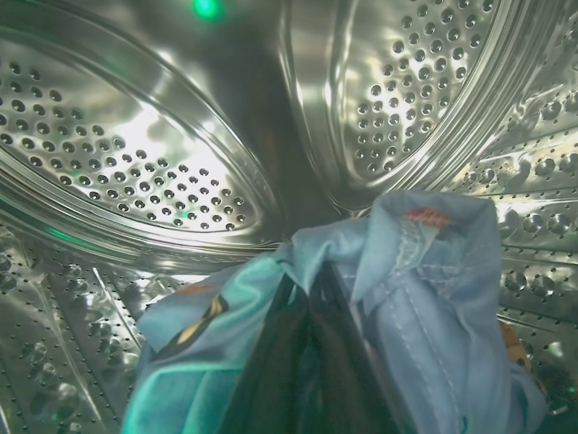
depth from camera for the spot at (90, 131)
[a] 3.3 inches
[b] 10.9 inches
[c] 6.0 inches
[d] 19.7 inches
[b]
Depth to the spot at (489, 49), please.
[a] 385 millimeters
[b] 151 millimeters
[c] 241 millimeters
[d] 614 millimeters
[c]
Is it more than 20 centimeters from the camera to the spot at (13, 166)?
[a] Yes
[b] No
[a]
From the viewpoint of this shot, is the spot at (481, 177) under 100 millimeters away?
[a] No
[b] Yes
[a]
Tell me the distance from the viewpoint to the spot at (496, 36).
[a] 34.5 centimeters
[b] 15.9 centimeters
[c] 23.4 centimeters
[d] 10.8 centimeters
[c]
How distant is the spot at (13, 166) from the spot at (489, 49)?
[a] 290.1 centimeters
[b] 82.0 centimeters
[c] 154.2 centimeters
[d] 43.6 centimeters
[d]
